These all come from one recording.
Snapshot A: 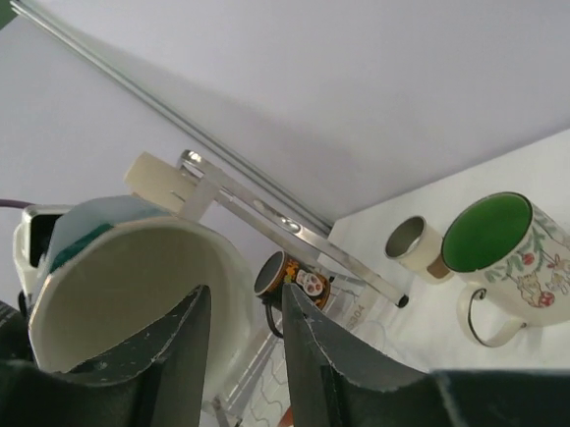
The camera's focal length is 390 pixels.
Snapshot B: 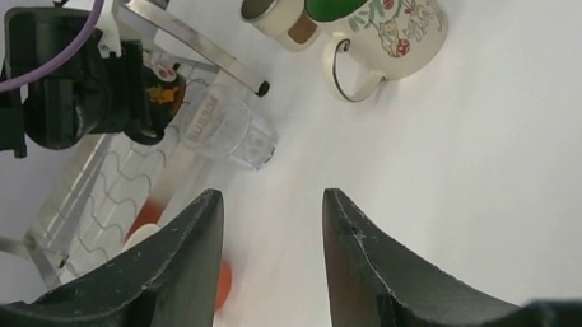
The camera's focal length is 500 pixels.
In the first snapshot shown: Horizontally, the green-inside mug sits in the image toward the right.
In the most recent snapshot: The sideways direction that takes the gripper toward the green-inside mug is right.
